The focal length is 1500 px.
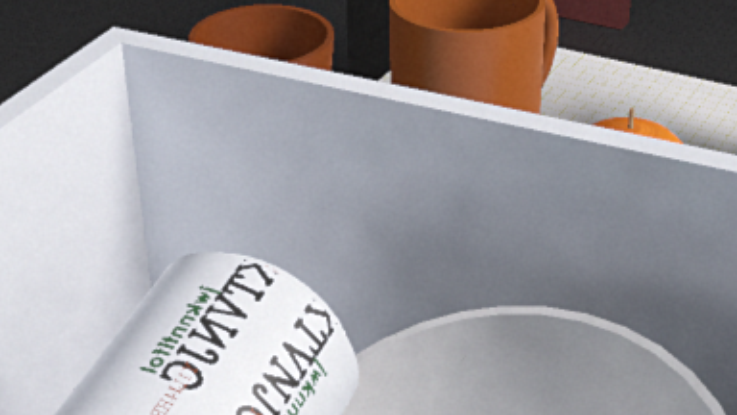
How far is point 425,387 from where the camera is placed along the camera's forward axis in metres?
0.47

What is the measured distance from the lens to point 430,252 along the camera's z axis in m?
0.54

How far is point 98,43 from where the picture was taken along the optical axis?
55.8cm

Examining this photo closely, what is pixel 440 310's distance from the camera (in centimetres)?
55.4

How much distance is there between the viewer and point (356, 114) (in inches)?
20.72

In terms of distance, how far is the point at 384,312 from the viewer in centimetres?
56.6

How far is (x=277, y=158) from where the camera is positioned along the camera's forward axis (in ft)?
1.81

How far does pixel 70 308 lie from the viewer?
22.26 inches

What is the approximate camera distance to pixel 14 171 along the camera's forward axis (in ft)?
1.69
